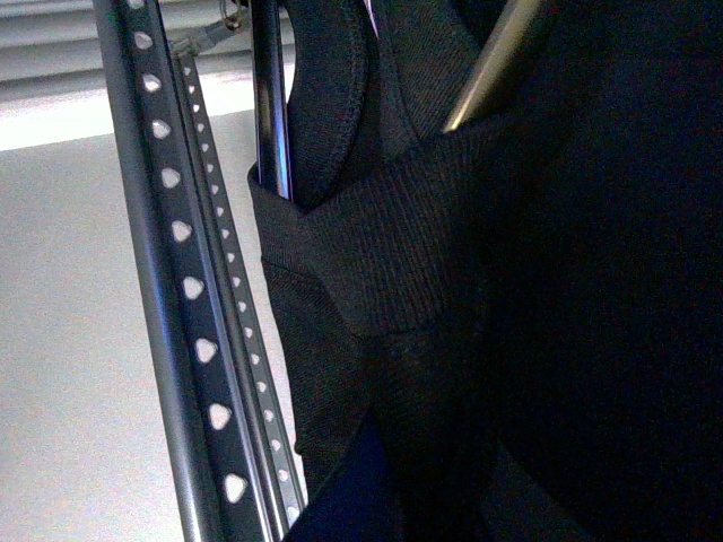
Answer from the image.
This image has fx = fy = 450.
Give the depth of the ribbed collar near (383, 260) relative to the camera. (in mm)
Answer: about 65 millimeters
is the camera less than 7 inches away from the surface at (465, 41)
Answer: yes
